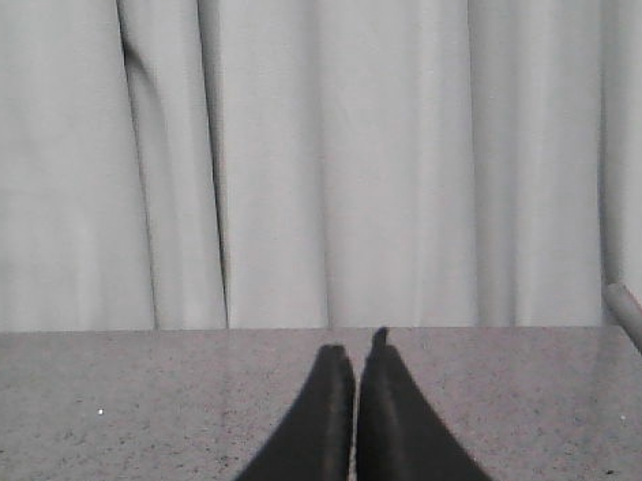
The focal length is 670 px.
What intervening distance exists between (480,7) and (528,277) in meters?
0.28

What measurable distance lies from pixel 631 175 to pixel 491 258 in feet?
0.55

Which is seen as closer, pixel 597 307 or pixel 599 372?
pixel 599 372

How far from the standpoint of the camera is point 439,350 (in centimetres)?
65.0

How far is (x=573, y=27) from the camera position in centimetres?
63.9

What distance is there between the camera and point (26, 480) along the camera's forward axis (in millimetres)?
457

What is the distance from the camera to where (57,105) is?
2.185 feet

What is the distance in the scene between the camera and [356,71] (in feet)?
2.24

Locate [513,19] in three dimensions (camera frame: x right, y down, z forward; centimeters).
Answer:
(19.2, -22.0, 65.3)

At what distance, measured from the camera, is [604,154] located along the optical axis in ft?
2.31

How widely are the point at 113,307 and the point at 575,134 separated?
19.76 inches

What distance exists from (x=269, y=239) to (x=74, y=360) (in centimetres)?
21.0

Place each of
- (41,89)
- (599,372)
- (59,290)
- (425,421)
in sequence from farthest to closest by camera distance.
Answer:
(59,290) → (41,89) → (599,372) → (425,421)

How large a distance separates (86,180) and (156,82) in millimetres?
122

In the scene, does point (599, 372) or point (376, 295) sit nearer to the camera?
point (599, 372)

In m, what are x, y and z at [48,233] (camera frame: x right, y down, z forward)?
(-0.275, -0.008, 0.702)

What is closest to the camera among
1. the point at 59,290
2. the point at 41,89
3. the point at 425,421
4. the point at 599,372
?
the point at 425,421

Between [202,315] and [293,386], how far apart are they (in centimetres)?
16.7

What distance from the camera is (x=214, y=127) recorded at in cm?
67.4

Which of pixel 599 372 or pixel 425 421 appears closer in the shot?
pixel 425 421

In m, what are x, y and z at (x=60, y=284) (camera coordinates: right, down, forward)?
(-0.265, 0.044, 0.711)

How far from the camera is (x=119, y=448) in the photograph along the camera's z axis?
19.35 inches

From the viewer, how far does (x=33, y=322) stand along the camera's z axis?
72.0cm
